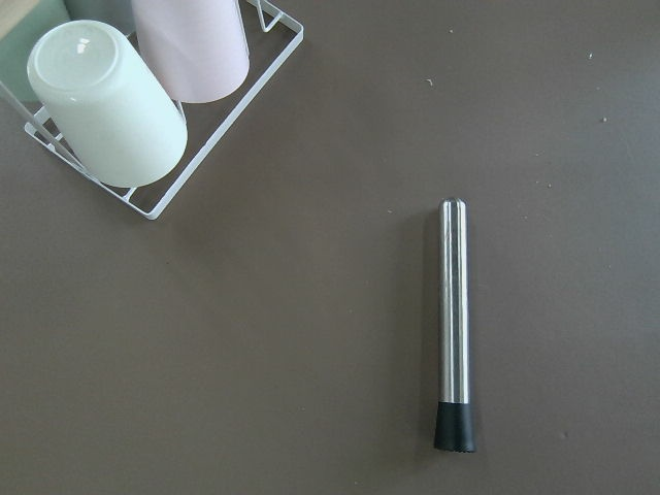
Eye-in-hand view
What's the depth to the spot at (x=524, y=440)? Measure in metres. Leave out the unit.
0.387

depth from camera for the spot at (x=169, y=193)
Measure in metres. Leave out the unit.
0.399

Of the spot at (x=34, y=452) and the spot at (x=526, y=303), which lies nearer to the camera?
spot at (x=34, y=452)

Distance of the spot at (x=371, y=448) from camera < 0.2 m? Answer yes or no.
no

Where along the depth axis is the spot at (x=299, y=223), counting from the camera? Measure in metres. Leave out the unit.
0.410

